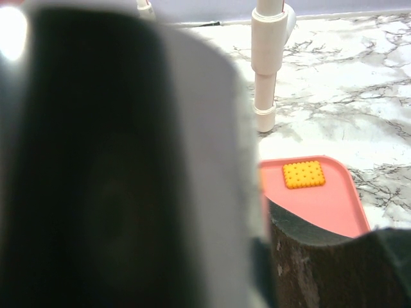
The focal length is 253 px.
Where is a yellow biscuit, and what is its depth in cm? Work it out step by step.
Pixel: (304, 174)
Endpoints: (284, 177), (323, 172)
Size in pixels = sqrt((323 - 284)**2 + (177 - 172)**2) = 39 px
Real size ~ 4.8 cm
Depth = focal length * real size / size in pixels = 253 * 4.8 / 39 = 31.1 cm
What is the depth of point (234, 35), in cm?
52.5
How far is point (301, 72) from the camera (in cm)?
43.1
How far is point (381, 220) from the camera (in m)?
0.281
